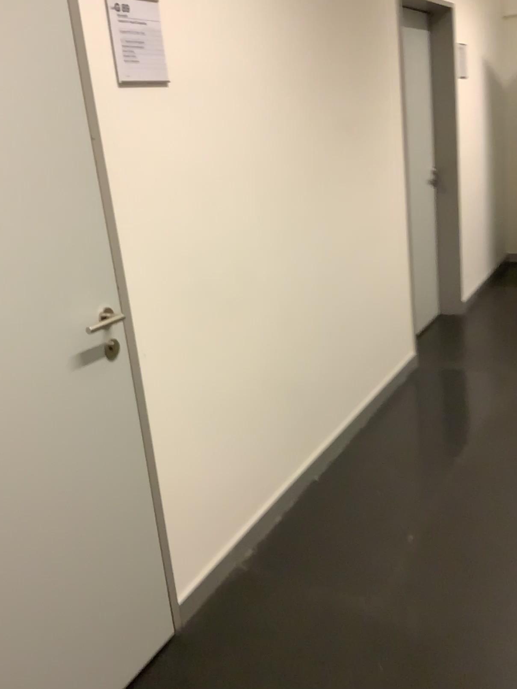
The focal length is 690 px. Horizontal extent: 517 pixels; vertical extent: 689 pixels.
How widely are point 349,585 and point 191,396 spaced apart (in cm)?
77

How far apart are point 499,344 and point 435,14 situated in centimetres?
218

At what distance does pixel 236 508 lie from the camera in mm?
2456

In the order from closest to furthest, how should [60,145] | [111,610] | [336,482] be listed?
1. [60,145]
2. [111,610]
3. [336,482]

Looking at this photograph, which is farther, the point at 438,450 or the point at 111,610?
the point at 438,450

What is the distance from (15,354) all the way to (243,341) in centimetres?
102

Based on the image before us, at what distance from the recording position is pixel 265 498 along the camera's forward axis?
2645 millimetres

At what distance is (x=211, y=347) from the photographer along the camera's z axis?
2.23 m

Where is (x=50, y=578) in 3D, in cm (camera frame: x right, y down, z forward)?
(-49, 56, 164)

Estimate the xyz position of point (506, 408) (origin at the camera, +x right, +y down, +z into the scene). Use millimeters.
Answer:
(1168, 302, 3295)

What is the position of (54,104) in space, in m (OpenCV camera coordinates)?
(-0.47, -0.56, 1.56)

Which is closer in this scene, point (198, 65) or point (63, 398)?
point (63, 398)

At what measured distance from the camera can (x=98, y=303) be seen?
5.71 ft

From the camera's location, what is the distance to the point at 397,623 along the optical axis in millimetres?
2020

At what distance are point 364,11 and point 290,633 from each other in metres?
2.67

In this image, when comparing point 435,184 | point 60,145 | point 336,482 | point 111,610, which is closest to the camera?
point 60,145

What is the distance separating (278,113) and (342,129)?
595 millimetres

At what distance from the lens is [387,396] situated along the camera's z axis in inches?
141

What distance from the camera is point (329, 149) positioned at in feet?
9.53

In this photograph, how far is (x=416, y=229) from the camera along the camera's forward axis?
173 inches

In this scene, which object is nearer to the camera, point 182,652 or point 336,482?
point 182,652

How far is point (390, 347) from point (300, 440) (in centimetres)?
112

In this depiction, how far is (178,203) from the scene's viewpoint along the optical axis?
2.01 metres
